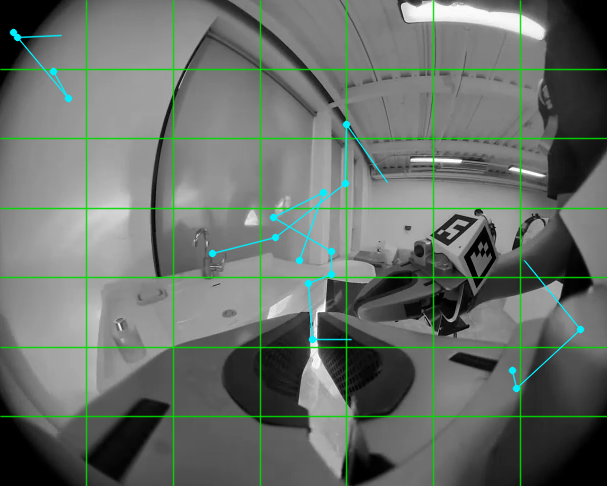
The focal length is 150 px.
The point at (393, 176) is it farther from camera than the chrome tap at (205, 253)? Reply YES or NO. YES
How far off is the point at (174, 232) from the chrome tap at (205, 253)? 0.24 m
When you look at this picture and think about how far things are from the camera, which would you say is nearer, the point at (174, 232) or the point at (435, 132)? the point at (174, 232)
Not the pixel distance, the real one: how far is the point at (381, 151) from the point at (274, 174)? 2.99 m
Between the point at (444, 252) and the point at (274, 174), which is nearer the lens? the point at (444, 252)
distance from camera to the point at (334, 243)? 2.56 m
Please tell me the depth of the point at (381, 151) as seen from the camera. 2.88 m
